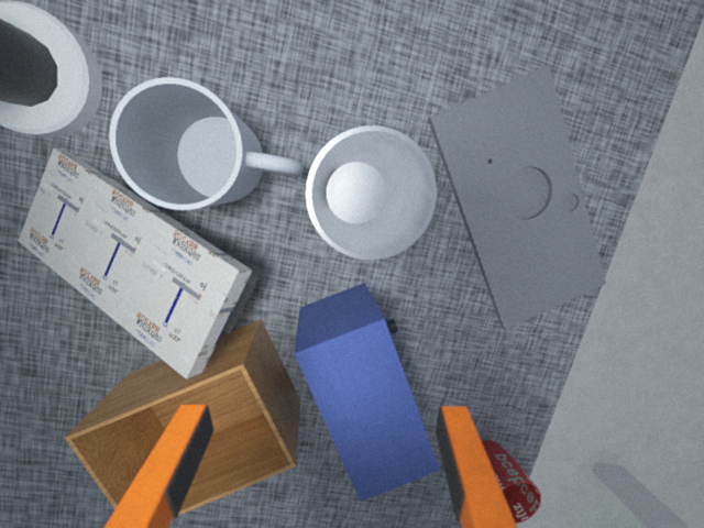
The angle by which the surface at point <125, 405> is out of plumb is 0 degrees.
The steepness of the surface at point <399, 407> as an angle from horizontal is 0 degrees.
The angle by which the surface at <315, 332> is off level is 90 degrees.
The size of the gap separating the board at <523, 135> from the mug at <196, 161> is 12.4 cm.
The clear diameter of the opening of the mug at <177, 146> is 6.8 cm.
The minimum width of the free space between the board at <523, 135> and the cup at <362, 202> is 5.3 cm.
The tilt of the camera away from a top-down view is 14 degrees.
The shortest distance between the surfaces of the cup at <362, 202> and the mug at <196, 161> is 1.1 cm.
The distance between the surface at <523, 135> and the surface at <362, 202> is 15.6 cm.
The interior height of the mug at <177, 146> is 9.4 cm.
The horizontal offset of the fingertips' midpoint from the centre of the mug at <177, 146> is 12.6 cm.
